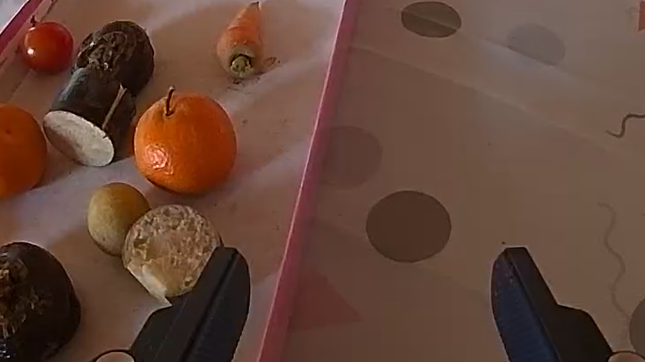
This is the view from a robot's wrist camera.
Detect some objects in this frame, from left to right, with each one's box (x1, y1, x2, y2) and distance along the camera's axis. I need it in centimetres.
- red tomato: [21, 21, 74, 74], 25.3 cm
- cut root vegetable: [42, 67, 135, 168], 20.4 cm
- dark brown round vegetable: [75, 21, 154, 94], 23.9 cm
- small brown round fruit: [87, 182, 150, 257], 18.0 cm
- cut root vegetable: [122, 205, 221, 300], 16.5 cm
- orange fruit: [134, 89, 236, 194], 18.7 cm
- orange carrot: [216, 2, 263, 80], 23.9 cm

